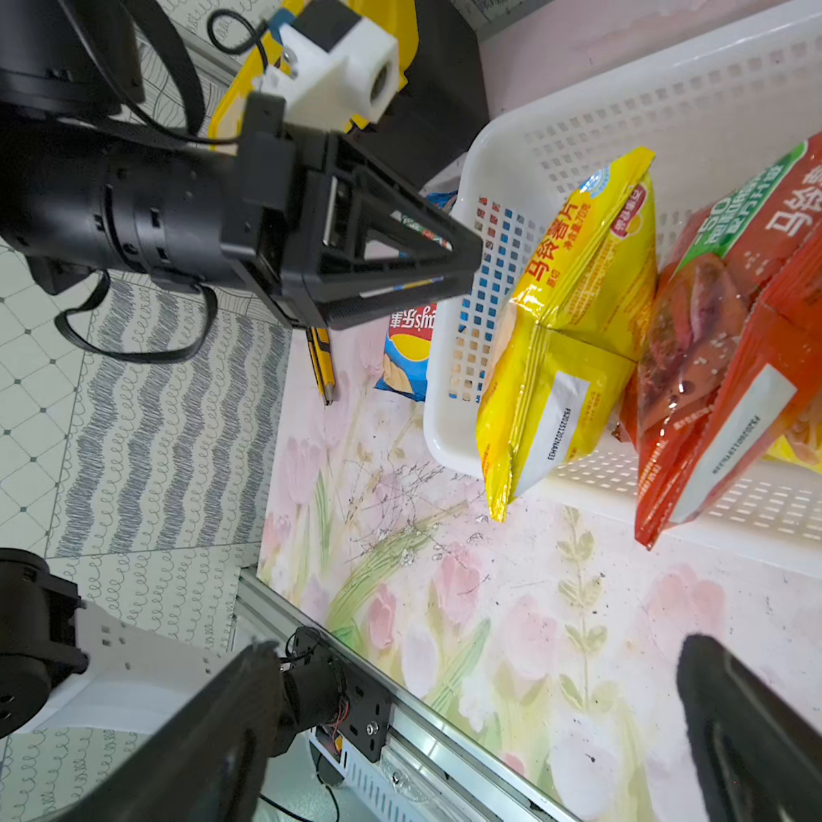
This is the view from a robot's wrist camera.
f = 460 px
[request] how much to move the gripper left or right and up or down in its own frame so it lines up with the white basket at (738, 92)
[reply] Right: 15.8 cm / up: 12.0 cm
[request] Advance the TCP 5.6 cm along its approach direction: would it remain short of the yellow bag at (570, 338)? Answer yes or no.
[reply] Yes
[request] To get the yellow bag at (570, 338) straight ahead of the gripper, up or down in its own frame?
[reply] Up
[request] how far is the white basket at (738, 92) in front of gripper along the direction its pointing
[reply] 26.6 cm
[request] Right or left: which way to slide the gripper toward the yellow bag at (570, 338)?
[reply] Right
